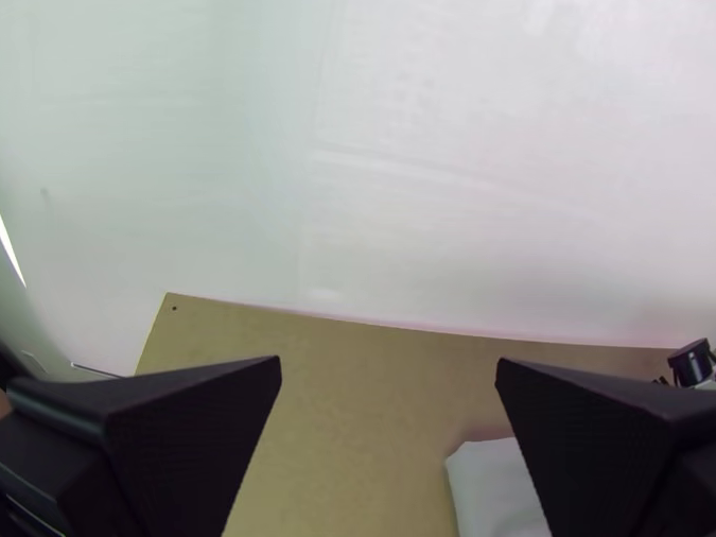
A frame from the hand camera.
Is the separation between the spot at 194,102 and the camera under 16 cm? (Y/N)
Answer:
N
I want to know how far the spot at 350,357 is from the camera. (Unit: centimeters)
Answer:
approximately 50 cm
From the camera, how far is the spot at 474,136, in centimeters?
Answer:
approximately 35 cm
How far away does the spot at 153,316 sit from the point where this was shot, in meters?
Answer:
approximately 0.56 m
